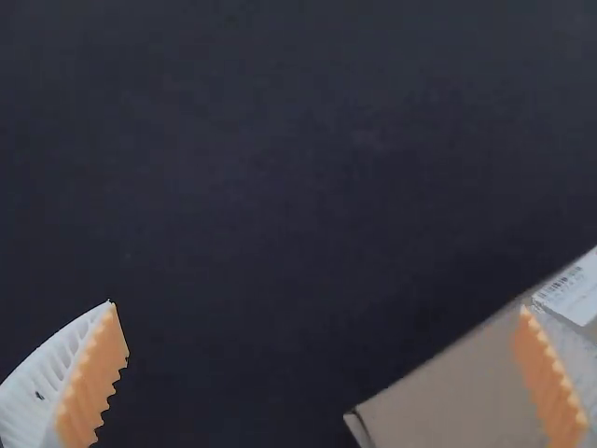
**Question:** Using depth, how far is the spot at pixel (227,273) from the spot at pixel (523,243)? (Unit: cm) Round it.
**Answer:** 20

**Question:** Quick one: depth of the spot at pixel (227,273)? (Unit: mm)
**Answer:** 336

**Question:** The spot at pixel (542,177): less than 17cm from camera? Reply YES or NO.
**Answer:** NO

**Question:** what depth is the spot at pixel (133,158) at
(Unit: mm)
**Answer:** 375

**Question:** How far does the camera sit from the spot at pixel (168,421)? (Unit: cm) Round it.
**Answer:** 31

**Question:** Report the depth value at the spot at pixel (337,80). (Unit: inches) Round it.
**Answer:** 15

